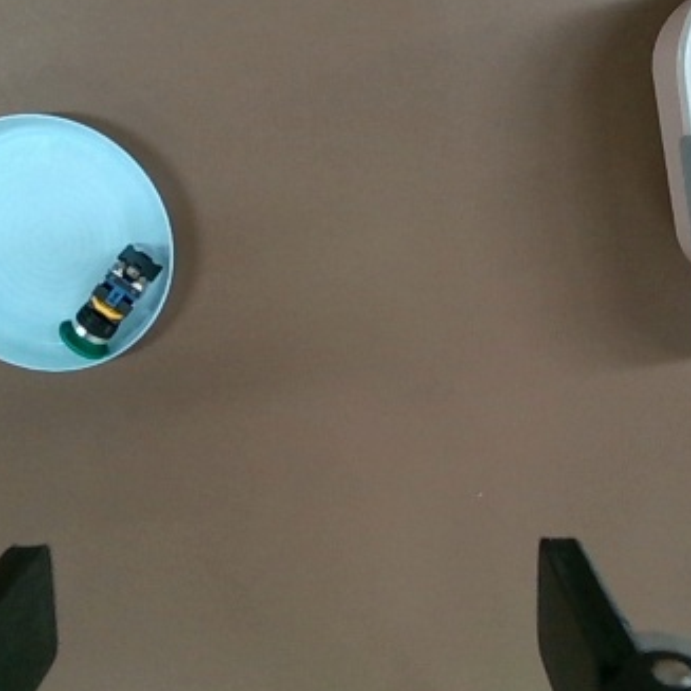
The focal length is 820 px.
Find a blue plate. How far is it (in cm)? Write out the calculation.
Position in the image: (34, 199)
Opposite edges: (42, 115), (42, 370)
Apparent size = 370 - 115 = 255 px
Real size ≈ 18.4 cm
Depth = focal length × real size / apparent size = 820 × 18.4 / 255 = 59.2 cm
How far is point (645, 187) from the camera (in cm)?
56.3
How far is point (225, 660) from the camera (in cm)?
66.8
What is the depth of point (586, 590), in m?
0.126
